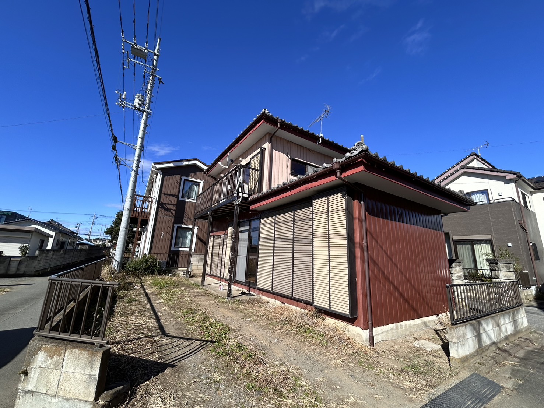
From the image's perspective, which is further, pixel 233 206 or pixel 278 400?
pixel 233 206

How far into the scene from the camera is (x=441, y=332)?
528 cm

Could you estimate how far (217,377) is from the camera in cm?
301

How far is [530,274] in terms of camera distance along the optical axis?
35.5 ft

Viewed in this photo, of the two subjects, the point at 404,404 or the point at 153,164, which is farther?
the point at 153,164

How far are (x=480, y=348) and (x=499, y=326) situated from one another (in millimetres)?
1123

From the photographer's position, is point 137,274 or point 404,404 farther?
point 137,274

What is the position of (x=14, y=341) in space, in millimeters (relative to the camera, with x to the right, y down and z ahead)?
(-4825, 2567, 4117)

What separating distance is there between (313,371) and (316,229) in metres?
2.99

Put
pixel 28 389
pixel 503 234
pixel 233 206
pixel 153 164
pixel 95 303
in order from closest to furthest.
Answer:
1. pixel 28 389
2. pixel 95 303
3. pixel 233 206
4. pixel 503 234
5. pixel 153 164

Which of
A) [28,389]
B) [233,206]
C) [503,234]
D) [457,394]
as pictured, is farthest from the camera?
[503,234]

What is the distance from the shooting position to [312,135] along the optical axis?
8.73 metres

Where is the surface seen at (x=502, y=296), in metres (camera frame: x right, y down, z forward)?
(5.38, 2.17, 5.14)

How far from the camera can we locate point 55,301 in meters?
2.85

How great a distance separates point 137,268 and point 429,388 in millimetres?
13173

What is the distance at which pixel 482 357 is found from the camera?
4.07 meters

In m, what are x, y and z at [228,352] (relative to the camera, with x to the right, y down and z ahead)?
(-0.74, 2.49, 3.70)

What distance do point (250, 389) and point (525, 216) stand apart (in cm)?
1799

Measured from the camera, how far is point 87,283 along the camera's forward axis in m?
2.90

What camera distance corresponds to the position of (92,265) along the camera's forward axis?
6.11 metres

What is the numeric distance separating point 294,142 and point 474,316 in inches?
291

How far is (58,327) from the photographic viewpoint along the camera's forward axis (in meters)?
3.46

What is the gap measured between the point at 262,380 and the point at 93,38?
25.1 ft
